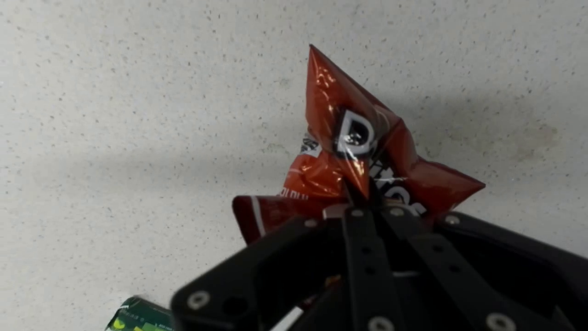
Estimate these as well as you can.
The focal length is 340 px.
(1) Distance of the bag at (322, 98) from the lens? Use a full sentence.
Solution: Looking through the camera, the bag at (322, 98) is about 6.1 inches away.
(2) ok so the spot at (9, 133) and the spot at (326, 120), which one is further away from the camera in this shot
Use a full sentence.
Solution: Between the spot at (9, 133) and the spot at (326, 120), the one lying at greater depth is the spot at (9, 133).
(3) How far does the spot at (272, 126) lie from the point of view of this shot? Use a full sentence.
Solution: As far as I can tell, the spot at (272, 126) is 12.0 inches from the camera.
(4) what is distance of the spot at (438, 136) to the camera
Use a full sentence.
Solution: As far as I can tell, the spot at (438, 136) is 12.1 inches from the camera.
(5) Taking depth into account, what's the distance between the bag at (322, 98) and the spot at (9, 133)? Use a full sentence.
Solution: Between the bag at (322, 98) and the spot at (9, 133), the distance is 12.4 inches.
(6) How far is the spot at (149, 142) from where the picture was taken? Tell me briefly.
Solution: The spot at (149, 142) is at a depth of 12.3 inches.
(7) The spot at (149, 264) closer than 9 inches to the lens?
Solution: No
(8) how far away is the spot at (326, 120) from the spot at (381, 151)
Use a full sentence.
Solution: Measured point to point, the spot at (381, 151) and the spot at (326, 120) are 1.2 inches apart.
